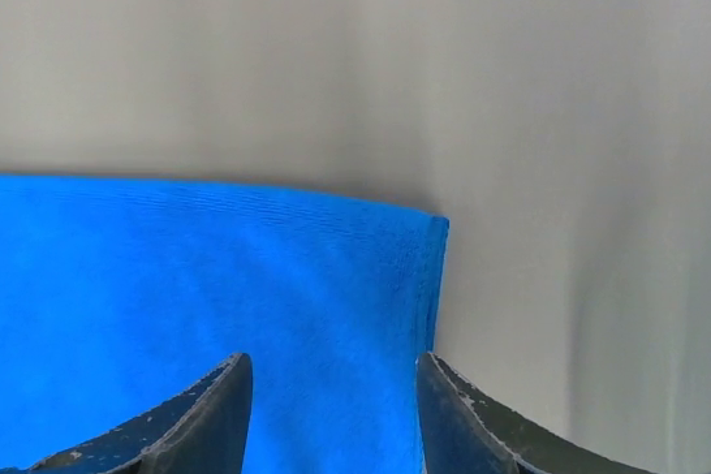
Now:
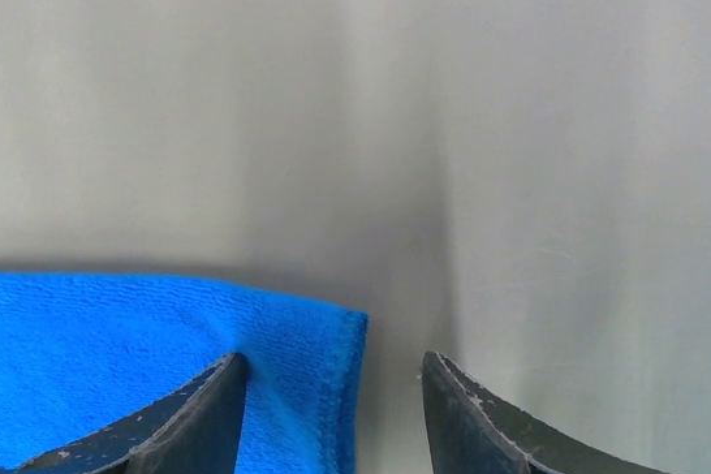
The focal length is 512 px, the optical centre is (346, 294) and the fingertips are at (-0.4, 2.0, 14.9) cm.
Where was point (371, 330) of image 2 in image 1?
[452, 233]
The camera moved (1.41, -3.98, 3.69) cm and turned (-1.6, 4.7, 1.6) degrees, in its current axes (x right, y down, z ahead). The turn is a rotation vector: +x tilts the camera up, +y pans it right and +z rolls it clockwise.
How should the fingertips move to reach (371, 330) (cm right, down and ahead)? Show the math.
Same point in image 1: (452, 233)
Lens distortion: small
Corrected for the turn = (452, 233) rotated by (1.6, -4.7, -1.6) degrees = (407, 217)
Disparity in y = 217 - 330 = -113 px
Pixels from centre = 217 - 294 = -77 px
Depth = (focal length · move down - pixels from centre · move ahead) / disparity = (512 · (-3.98) - (-77) · 3.69) / (-113) = (-2037.76 - (-284.13)) / (-113) = -1753.63 / (-113) = 15.5 cm
Right of the camera = (x - centre x) · depth / focal length = (371 - 346) · 15.5 / 512 = 0.8 cm
Down from the camera = (y - centre y) · depth / focal length = (330 - 294) · 15.5 / 512 = 1.1 cm
From the fingertips = (right, down, depth) - fingertips = (0.8, 1.1, 15.5) - (-0.4, 2.0, 14.9) = (1.2, -0.9, 0.6) cm
Between the fingers? maybe
